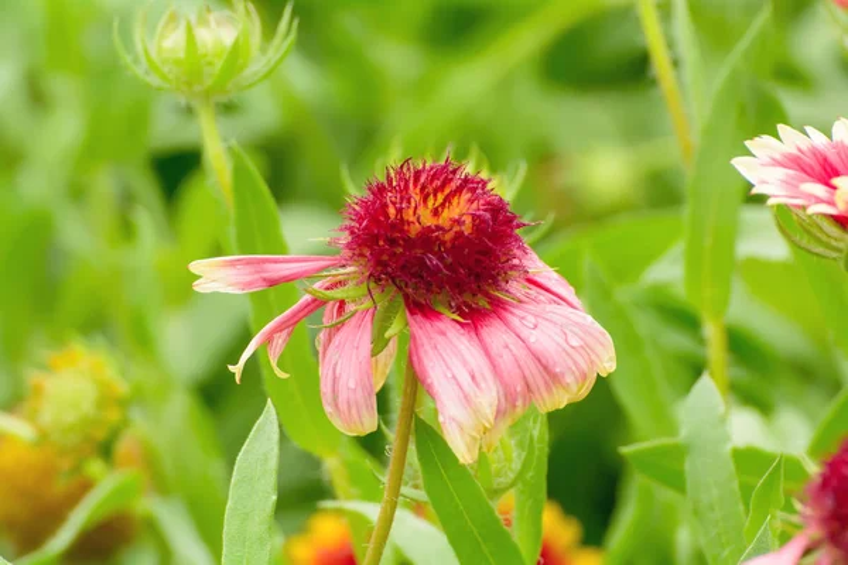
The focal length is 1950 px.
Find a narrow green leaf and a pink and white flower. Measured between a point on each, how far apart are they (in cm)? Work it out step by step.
Narrow green leaf: at (272, 305), depth ≈ 29.3 cm
Pink and white flower: at (440, 301), depth ≈ 24.9 cm
Gap across the image ≈ 2.5 cm
Depth gap = 29.3 - 24.9 = 4.4 cm
Straight-line distance = √(gap across the image² + depth gap²) = √(2.5² + 4.4²) = 5.1 cm
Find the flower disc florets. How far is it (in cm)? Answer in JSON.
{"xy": [434, 236], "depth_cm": 25.3}
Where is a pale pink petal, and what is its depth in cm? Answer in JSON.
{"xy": [454, 377], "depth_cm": 23.2}
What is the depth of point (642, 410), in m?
0.32
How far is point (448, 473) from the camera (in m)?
0.25
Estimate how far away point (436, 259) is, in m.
0.25
